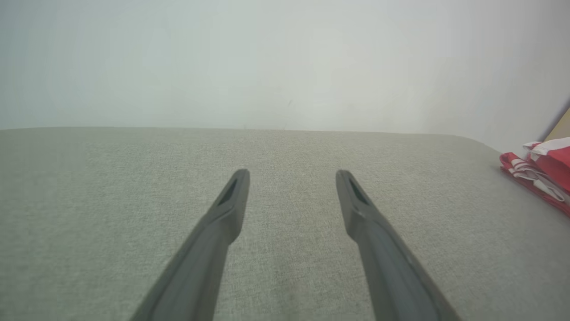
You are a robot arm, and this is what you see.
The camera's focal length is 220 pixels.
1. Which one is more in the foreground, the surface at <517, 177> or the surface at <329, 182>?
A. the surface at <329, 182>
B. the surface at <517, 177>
A.
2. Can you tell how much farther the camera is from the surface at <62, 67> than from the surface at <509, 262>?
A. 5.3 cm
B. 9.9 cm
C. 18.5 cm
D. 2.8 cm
C.
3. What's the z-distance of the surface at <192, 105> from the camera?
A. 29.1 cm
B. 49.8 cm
B.
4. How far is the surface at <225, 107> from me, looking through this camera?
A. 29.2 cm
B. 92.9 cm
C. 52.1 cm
C.
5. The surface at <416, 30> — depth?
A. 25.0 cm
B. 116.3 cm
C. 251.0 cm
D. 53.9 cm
D.
